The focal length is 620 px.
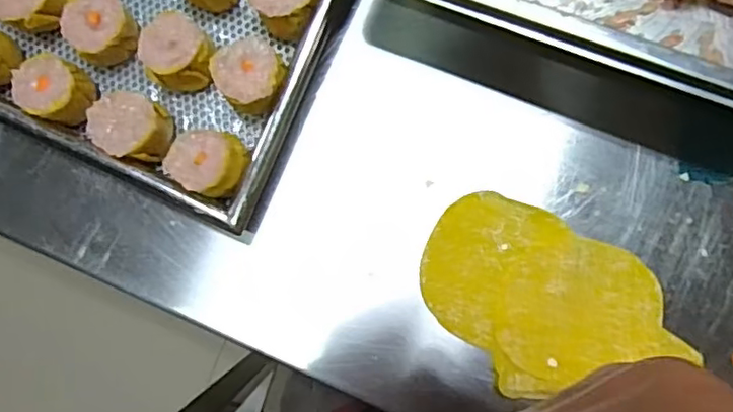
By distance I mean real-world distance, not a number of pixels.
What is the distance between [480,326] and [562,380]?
0.151 feet

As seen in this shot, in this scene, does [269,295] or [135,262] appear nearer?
[135,262]

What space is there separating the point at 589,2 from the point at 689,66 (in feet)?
0.276

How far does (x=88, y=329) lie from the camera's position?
6.678 feet

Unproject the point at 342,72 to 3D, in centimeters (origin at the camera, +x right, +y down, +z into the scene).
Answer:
(-2.3, -12.2, 56.3)

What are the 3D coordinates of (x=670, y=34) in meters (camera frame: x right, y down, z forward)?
(0.156, -0.089, 0.336)

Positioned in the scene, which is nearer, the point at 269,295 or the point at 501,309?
the point at 501,309

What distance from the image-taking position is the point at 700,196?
1.083 feet

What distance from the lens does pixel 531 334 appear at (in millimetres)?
325

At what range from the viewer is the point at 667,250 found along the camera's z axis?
32.9 cm

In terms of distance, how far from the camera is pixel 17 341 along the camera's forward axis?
71.12 inches

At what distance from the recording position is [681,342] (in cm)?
32.2

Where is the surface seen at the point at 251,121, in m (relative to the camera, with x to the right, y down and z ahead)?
(-0.064, -0.047, 0.338)

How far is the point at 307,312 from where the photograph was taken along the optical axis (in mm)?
624

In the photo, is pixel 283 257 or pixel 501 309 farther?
pixel 283 257

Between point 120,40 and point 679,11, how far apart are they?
0.295m

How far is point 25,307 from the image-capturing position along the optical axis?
5.956 feet

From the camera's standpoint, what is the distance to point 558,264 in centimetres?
32.6

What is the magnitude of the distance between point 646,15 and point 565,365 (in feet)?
0.606
